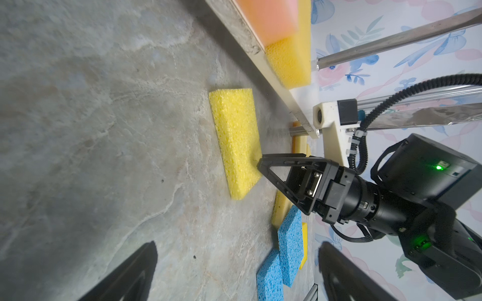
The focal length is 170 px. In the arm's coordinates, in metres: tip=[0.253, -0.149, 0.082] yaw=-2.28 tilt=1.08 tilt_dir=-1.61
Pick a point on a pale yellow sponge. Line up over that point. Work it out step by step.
Pale yellow sponge: pixel (288, 53)
Going straight down, the gripper lands at: (160, 229)
Gap right in the picture ≈ 0.062 m
Gap up in the picture ≈ 0.141 m
Picture right, in the arm's axes = (cos(yaw), sin(yaw)) = (cos(-2.28), sin(-2.28)) = (-0.651, -0.759)
Picture up, in the arm's axes = (-sin(yaw), cos(yaw)) = (0.759, -0.651)
Move = gap right × picture right + gap up × picture up = 0.062 × (-0.651, -0.759) + 0.141 × (0.759, -0.651) = (0.067, -0.139) m
Target = tip + move = (0.253, -0.149) + (0.067, -0.139) = (0.320, -0.288) m
Length of the move = √(0.067² + (-0.139)²) = 0.154 m
Lined up before moving (within 0.02 m)? 0.154 ≥ 0.02, so no
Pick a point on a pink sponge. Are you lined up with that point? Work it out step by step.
Pink sponge: pixel (272, 16)
Going straight down, the gripper lands at: (160, 229)
Gap right in the picture ≈ 0.026 m
Gap up in the picture ≈ 0.149 m
Picture right, in the arm's axes = (cos(yaw), sin(yaw)) = (cos(-2.28), sin(-2.28)) = (-0.651, -0.759)
Picture up, in the arm's axes = (-sin(yaw), cos(yaw)) = (0.759, -0.651)
Move = gap right × picture right + gap up × picture up = 0.026 × (-0.651, -0.759) + 0.149 × (0.759, -0.651) = (0.096, -0.117) m
Target = tip + move = (0.253, -0.149) + (0.096, -0.117) = (0.349, -0.266) m
Length of the move = √(0.096² + (-0.117)²) = 0.151 m
Lined up (within 0.02 m)? 0.151 ≥ 0.02, so no
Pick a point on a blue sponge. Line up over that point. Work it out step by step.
Blue sponge: pixel (290, 231)
Going straight down, the gripper lands at: (160, 229)
Gap right in the picture ≈ 0.223 m
Gap up in the picture ≈ -0.051 m
Picture right, in the arm's axes = (cos(yaw), sin(yaw)) = (cos(-2.28), sin(-2.28)) = (-0.651, -0.759)
Picture up, in the arm's axes = (-sin(yaw), cos(yaw)) = (0.759, -0.651)
Move = gap right × picture right + gap up × picture up = 0.223 × (-0.651, -0.759) + (-0.051) × (0.759, -0.651) = (-0.184, -0.136) m
Target = tip + move = (0.253, -0.149) + (-0.184, -0.136) = (0.069, -0.285) m
Length of the move = √((-0.184)² + (-0.136)²) = 0.229 m
Lined up before moving (within 0.02 m)? 0.229 ≥ 0.02, so no
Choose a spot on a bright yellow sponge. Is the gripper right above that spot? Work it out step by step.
Bright yellow sponge: pixel (231, 102)
Going straight down, the gripper lands at: (160, 229)
Gap right in the picture ≈ 0.070 m
Gap up in the picture ≈ 0.117 m
Picture right, in the arm's axes = (cos(yaw), sin(yaw)) = (cos(-2.28), sin(-2.28)) = (-0.651, -0.759)
Picture up, in the arm's axes = (-sin(yaw), cos(yaw)) = (0.759, -0.651)
Move = gap right × picture right + gap up × picture up = 0.070 × (-0.651, -0.759) + 0.117 × (0.759, -0.651) = (0.043, -0.129) m
Target = tip + move = (0.253, -0.149) + (0.043, -0.129) = (0.296, -0.278) m
Length of the move = √(0.043² + (-0.129)²) = 0.136 m
Lined up (within 0.02 m)? 0.136 ≥ 0.02, so no
